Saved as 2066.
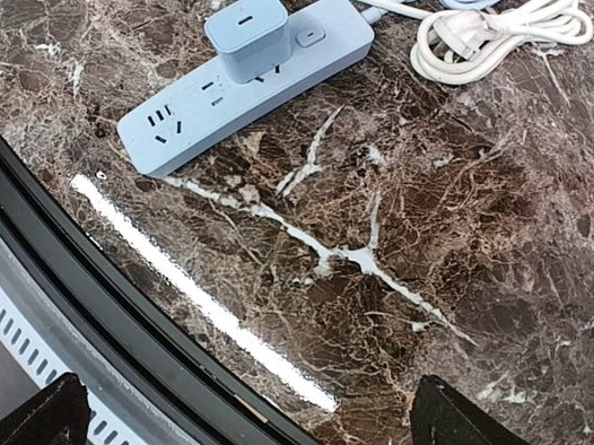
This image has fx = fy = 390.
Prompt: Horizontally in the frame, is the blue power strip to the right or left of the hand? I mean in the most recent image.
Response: left

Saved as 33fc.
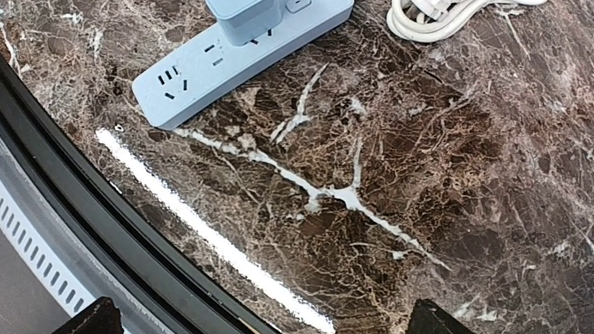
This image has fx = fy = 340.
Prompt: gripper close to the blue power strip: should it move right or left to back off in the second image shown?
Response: right

